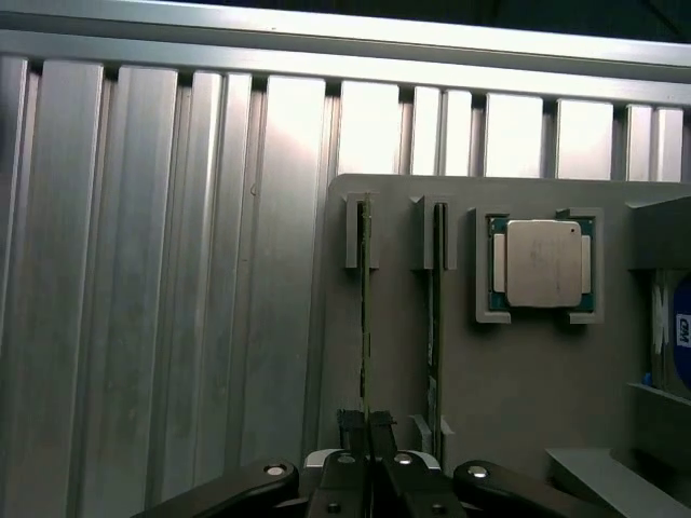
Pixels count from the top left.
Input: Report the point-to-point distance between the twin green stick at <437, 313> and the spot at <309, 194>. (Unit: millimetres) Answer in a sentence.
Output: That's roughly 90 mm.
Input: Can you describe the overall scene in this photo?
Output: A black robotic gripper reaches in from the bottom, with its fingers at a thin green circuit board standing on edge in a grey fixture. The fixture also holds a second thin board and a square computer processor, with part of another item visible at the right edge. Behind it all is a ridged, silvery metal surface.
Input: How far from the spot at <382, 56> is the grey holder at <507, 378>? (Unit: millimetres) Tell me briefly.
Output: Straight line: 182 mm.
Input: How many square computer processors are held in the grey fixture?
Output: There is one processor in the fixture.
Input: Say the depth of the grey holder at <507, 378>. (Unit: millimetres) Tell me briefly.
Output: Somewhere near 214 mm.
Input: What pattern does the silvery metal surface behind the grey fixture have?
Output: Parallel ridges and grooves
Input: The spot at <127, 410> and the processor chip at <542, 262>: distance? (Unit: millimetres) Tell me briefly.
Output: Around 220 mm, point to point.
